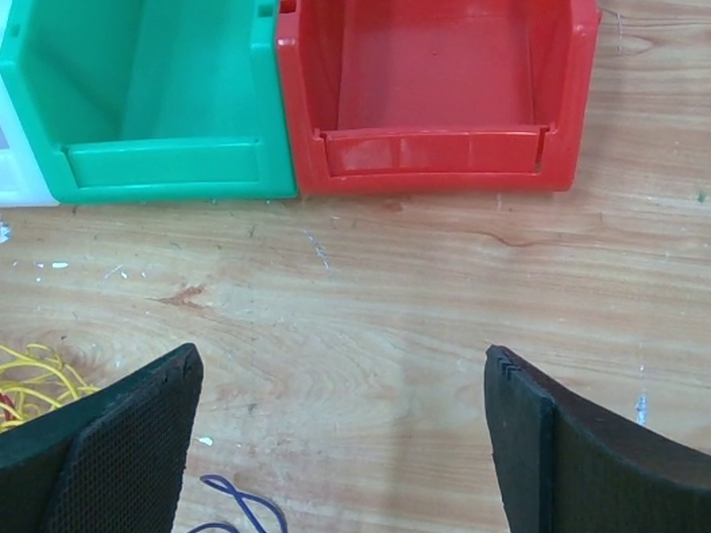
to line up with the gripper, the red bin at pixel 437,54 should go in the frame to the left.
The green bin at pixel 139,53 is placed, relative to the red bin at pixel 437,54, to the left in this shot.
